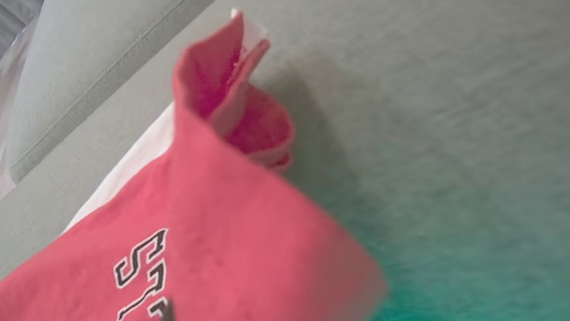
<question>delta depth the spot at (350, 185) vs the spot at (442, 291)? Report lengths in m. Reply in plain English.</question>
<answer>The spot at (350, 185) is farther by 0.025 m.</answer>
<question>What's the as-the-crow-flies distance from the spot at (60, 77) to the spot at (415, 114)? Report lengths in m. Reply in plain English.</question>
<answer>Roughly 0.494 m.</answer>
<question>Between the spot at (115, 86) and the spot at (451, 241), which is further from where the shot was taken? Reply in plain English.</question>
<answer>Probably the spot at (115, 86).</answer>
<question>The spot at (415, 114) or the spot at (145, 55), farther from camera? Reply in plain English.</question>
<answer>The spot at (145, 55).</answer>
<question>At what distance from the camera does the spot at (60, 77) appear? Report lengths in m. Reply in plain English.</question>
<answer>Roughly 0.456 m.</answer>
